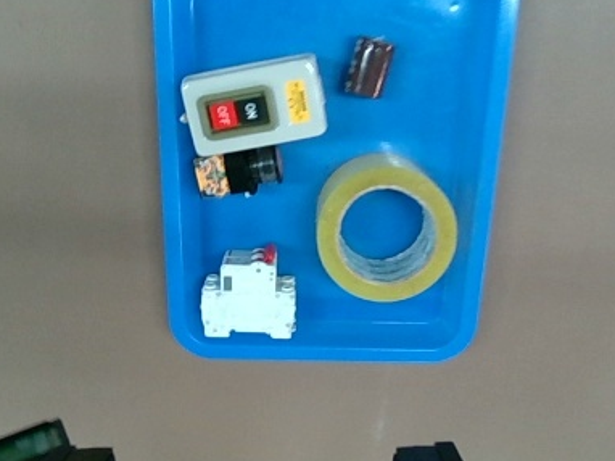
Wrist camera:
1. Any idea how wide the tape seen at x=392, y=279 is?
roughly 107mm
